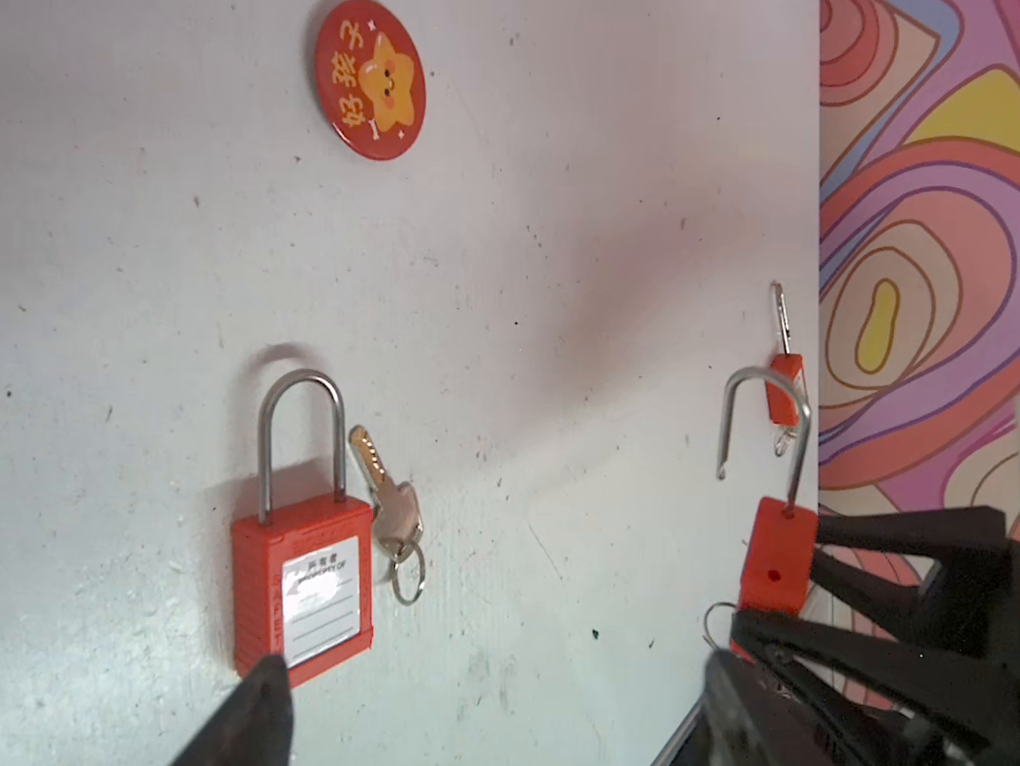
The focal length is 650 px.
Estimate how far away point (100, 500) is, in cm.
16.9
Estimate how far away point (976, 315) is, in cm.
63.6
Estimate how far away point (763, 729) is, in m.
0.075
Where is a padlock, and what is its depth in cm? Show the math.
Pixel: (300, 554)
Edges: (231, 529), (370, 527)
Apparent size = sqrt((370 - 231)**2 + (529 - 527)**2) = 139 px
Actual size ~ 4.1 cm
Distance from the camera = focal length * actual size / apparent size = 650 * 4.1 / 139 = 19.2 cm
